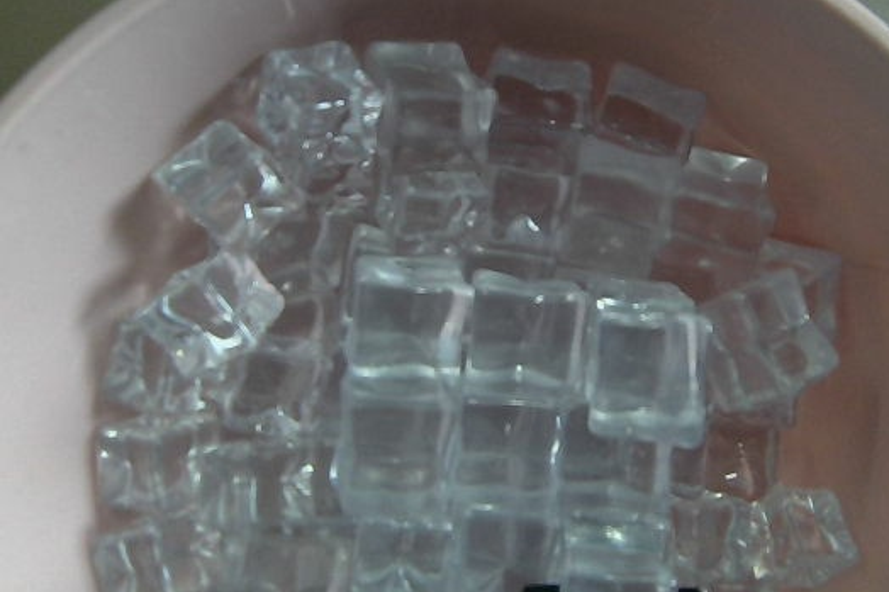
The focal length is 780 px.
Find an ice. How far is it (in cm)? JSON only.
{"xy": [228, 184], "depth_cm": 15.8}
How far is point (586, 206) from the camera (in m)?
0.169
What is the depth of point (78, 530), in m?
0.160
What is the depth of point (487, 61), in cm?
17.4
